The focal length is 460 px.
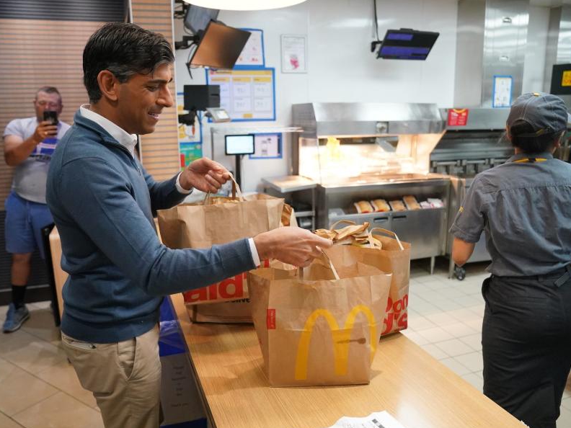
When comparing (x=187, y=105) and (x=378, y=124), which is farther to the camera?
(x=378, y=124)

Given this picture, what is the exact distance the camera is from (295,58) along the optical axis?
4.67 metres

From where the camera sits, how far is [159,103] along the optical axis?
1255mm

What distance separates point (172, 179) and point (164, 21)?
79.2 inches

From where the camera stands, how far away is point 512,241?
1.70 meters

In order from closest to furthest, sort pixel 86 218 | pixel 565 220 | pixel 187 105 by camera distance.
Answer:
pixel 86 218, pixel 565 220, pixel 187 105

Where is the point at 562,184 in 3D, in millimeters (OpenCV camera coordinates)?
(1012, -109, 1672)

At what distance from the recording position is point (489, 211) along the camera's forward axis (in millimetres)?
1727

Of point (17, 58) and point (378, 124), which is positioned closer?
point (17, 58)

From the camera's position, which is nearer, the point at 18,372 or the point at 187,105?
the point at 18,372

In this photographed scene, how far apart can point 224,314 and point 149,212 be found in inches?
17.8

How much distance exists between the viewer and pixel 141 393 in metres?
1.33

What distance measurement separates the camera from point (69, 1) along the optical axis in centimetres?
372

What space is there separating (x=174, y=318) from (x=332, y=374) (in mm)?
863

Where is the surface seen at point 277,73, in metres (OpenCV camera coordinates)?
(-0.08, -1.43, 4.64)

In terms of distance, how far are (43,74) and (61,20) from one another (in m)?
0.46

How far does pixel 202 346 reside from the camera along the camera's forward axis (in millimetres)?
1470

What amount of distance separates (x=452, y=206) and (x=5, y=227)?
4.09 meters

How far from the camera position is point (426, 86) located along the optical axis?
530 centimetres

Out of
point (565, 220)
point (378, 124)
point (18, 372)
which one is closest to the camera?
point (565, 220)

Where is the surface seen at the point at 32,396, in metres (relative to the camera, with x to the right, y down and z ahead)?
(-1.50, 1.09, 2.69)

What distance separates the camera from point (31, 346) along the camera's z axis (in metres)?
3.26

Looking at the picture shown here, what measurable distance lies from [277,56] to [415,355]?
12.5ft
